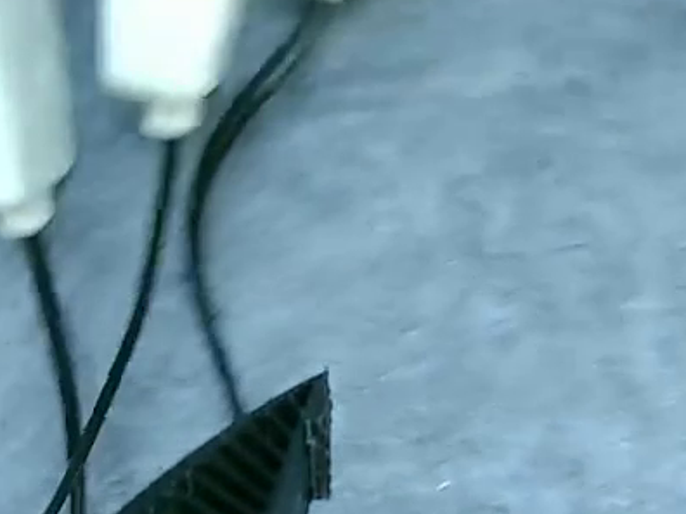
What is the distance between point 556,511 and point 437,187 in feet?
0.32

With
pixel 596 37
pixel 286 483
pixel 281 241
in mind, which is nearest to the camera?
pixel 286 483

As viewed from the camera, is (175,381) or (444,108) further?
(175,381)

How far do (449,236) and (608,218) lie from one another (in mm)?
36

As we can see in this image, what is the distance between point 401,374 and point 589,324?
4.8 cm

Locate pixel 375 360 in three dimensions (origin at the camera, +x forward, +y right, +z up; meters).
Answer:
(0.194, 0.008, -0.026)

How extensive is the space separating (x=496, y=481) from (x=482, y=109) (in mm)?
98

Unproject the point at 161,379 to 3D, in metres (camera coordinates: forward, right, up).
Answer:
(0.200, -0.046, -0.031)

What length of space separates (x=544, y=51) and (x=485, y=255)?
47 millimetres

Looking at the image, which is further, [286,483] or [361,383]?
[361,383]

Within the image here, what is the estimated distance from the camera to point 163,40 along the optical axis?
0.14 metres

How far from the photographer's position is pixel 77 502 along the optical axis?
0.682 feet

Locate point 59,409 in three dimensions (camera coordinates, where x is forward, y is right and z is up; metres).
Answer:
(0.206, -0.074, -0.040)

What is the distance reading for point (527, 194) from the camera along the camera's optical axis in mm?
175

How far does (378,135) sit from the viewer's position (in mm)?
173

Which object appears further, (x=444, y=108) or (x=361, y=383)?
(x=361, y=383)

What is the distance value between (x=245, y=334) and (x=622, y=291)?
91 mm

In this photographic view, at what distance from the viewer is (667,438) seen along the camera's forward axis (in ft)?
0.64

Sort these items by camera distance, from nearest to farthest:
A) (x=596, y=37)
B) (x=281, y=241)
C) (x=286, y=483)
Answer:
(x=286, y=483) < (x=596, y=37) < (x=281, y=241)

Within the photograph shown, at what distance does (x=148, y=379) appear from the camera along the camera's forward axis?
0.20 metres

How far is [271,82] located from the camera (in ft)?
0.56

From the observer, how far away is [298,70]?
16.9 cm

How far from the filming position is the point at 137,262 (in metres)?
0.19
